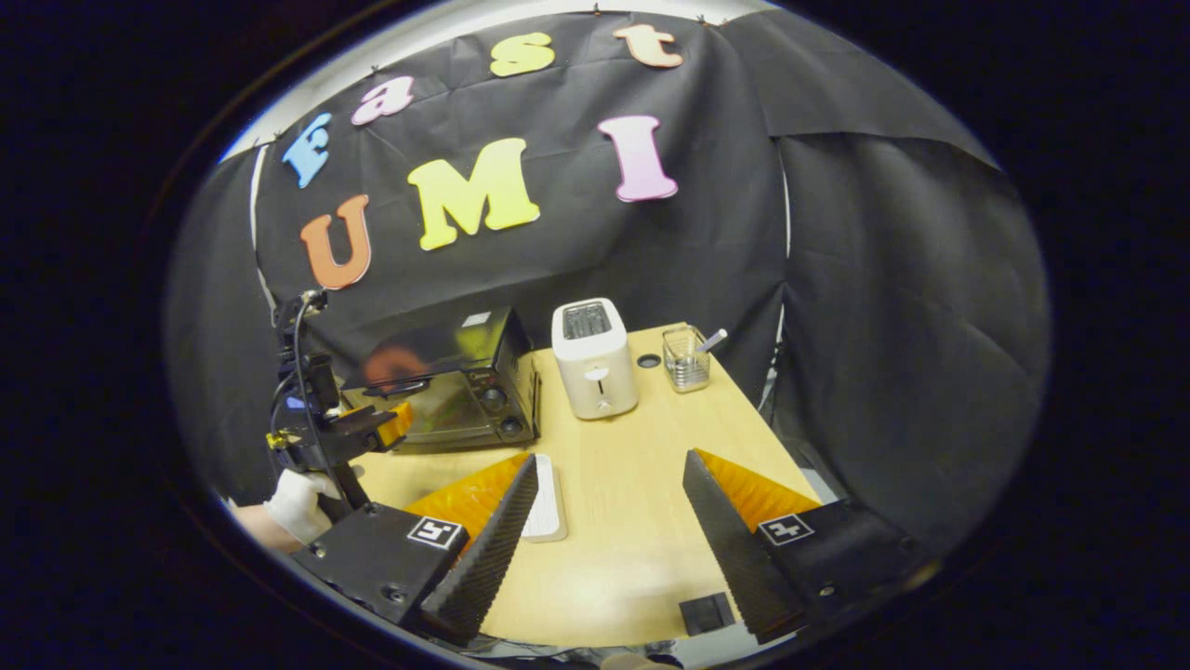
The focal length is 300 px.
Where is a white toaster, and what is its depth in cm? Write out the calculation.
Position in the image: (588, 333)
Opposite edges: (559, 365), (629, 351)
Apparent span = sqrt((629 - 559)^2 + (365 - 351)^2) = 71 px
Physical span: about 11.4 cm
Distance = focal length * physical span / apparent span = 300 * 11.4 / 71 = 48.2 cm
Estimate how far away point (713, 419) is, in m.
0.481
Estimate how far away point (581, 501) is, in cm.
37.9
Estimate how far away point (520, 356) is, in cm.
53.9
